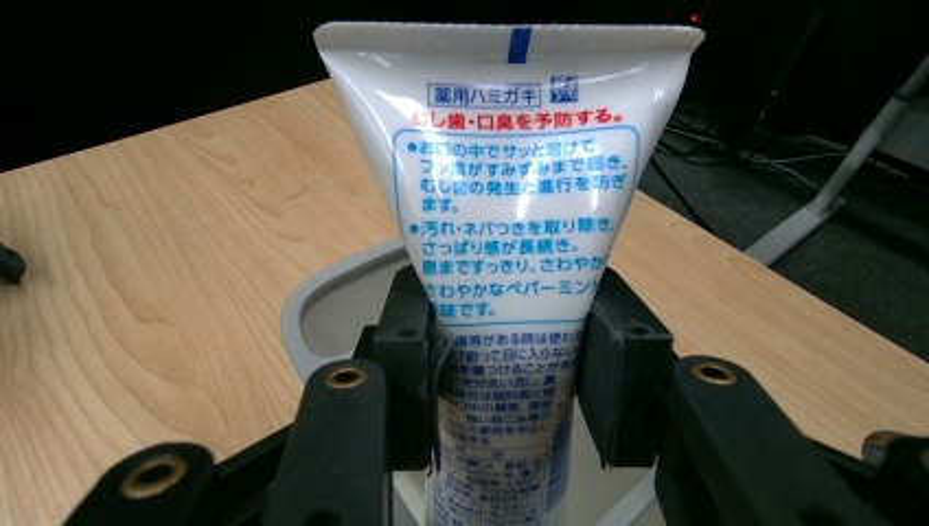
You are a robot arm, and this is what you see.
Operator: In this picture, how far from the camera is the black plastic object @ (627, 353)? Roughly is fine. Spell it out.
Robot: ninety millimetres
